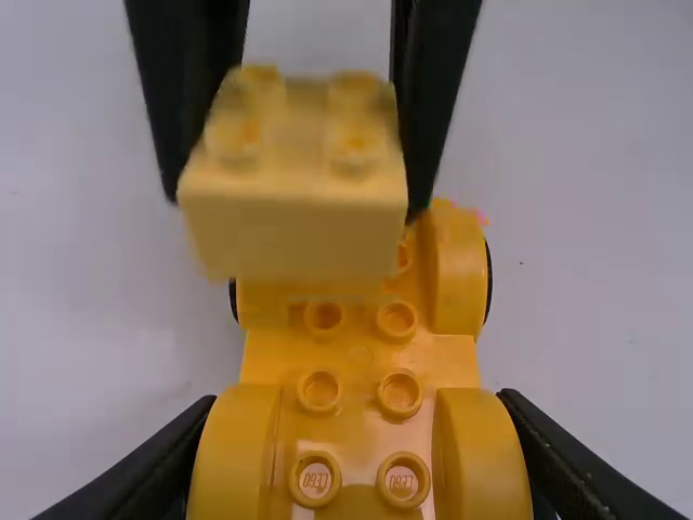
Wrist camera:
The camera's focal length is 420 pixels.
left/right shift for the yellow plastic block at pixel (292, 186): 1.0 cm left
EE-frame vertical error the yellow plastic block at pixel (292, 186): 5.6 cm up
